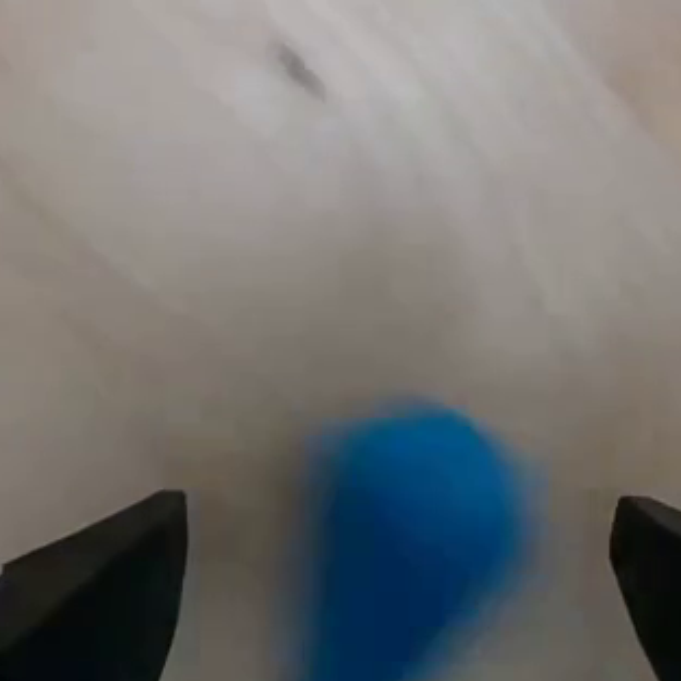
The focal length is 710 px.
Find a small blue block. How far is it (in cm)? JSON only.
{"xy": [410, 551], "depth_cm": 13.5}
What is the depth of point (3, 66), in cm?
12.3
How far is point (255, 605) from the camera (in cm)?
13.7
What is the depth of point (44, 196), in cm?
12.6
